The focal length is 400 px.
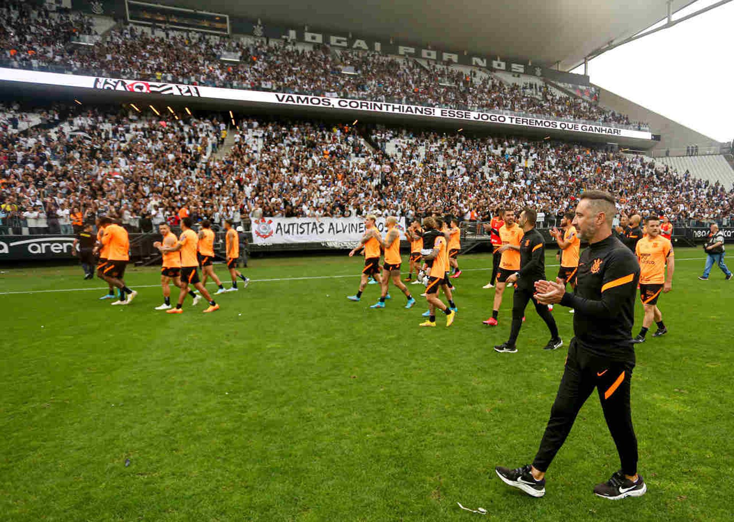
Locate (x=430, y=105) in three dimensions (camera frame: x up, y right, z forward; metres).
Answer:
(11.72, 4.76, 30.33)

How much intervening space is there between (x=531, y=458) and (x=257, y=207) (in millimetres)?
17724

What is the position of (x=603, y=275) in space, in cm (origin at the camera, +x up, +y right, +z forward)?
(-10, 166, 283)

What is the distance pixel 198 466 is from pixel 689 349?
7.18 metres

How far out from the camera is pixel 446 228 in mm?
11281

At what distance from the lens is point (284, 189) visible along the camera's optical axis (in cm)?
2200

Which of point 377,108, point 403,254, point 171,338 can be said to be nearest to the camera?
point 171,338

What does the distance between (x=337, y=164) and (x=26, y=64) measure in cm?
1742

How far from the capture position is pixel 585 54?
47000mm

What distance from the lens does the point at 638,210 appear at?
101 ft

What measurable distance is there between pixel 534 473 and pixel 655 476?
1.14 m

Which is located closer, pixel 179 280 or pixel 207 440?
pixel 207 440

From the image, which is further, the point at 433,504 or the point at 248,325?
the point at 248,325

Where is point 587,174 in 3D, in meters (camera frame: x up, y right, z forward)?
(7.24, 18.49, 33.88)

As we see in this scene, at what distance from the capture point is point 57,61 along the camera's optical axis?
2331cm

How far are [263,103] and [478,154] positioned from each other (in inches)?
655

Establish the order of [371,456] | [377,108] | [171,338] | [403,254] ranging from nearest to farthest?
[371,456] → [171,338] → [403,254] → [377,108]

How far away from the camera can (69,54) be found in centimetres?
2514

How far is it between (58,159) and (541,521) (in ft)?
84.2

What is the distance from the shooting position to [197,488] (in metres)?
3.22

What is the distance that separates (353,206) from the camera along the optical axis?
72.2ft

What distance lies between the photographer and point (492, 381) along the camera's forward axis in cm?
520

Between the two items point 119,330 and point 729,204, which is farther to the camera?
point 729,204
